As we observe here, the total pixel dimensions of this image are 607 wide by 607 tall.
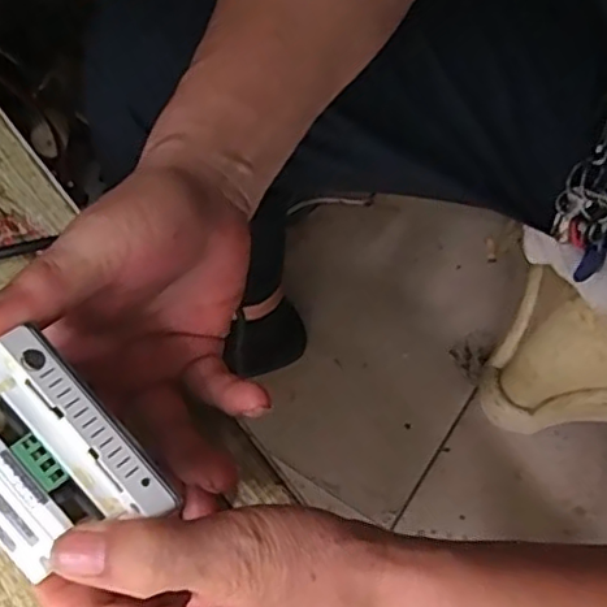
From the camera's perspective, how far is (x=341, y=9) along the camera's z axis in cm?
39.2

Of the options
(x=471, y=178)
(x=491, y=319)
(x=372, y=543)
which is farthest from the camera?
(x=491, y=319)

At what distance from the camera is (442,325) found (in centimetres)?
94.3

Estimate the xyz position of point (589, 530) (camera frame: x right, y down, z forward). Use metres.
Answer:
(0.317, 0.253, 0.824)

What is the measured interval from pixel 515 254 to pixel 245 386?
2.127ft

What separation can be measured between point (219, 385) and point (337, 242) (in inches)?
24.79

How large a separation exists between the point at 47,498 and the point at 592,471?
74.5 cm

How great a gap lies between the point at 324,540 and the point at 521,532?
634 millimetres

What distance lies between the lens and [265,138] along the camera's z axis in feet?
1.180

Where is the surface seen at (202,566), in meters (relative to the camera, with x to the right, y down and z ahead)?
(-0.033, 0.086, 0.236)

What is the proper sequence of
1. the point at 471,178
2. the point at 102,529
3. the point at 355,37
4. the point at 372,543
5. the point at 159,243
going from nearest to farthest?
the point at 102,529 → the point at 372,543 → the point at 159,243 → the point at 355,37 → the point at 471,178

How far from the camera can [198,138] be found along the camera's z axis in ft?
1.105

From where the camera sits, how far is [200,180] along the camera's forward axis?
32.8 cm

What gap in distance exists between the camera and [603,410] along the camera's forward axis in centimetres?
78.0

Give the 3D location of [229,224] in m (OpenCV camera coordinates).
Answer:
(-0.035, -0.036, 0.344)

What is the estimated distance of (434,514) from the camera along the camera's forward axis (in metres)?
0.820

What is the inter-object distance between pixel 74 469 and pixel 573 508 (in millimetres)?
718

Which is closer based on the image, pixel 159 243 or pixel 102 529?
pixel 102 529

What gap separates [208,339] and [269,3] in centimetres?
16.6

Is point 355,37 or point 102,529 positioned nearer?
point 102,529

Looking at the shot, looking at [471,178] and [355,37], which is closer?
[355,37]

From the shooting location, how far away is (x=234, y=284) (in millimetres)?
349

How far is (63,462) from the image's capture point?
0.251 metres
